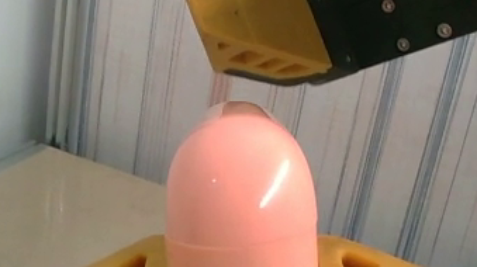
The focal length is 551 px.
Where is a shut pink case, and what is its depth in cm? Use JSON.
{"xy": [241, 252], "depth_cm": 6.8}
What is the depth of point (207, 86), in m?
0.791
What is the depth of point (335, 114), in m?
0.735
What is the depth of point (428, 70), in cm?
68.6
